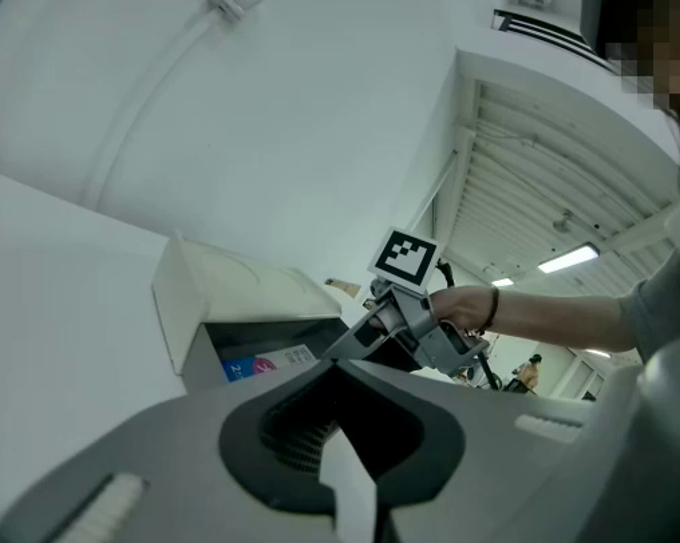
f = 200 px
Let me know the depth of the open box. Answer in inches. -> 5.4 inches
